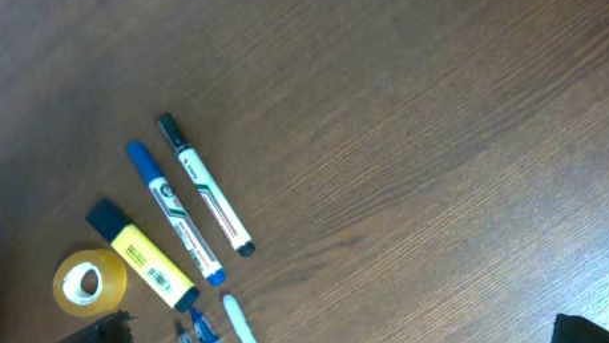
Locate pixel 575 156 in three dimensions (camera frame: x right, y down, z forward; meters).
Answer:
(0.204, -0.012, 0.306)

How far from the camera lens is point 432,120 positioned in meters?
0.335

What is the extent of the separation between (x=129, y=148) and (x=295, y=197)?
0.491 feet

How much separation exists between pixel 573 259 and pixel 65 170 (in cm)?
43.3

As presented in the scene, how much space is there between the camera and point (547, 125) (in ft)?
1.026

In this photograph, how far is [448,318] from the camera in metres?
0.316

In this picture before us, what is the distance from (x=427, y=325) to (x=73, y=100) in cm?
36.7

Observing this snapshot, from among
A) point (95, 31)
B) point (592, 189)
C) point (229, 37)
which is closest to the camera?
point (592, 189)

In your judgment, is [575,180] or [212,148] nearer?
[575,180]

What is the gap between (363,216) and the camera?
340mm

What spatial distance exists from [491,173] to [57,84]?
0.393 meters

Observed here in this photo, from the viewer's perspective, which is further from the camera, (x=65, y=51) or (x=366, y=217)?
(x=65, y=51)

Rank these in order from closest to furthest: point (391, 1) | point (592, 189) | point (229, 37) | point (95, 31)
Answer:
point (592, 189) → point (391, 1) → point (229, 37) → point (95, 31)

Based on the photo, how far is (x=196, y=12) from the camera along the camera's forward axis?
39.5cm

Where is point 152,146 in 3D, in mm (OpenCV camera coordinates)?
(-131, -21, 392)

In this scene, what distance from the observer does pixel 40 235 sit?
0.410m

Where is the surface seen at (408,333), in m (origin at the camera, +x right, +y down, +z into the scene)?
(0.081, 0.124, 0.322)

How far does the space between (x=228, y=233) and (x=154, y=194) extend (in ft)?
0.236

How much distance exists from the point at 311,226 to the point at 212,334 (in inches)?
4.73

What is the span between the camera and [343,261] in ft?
1.117

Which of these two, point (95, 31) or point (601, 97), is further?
point (95, 31)

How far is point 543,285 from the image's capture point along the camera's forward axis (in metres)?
0.302

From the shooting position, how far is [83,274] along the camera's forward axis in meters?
0.383
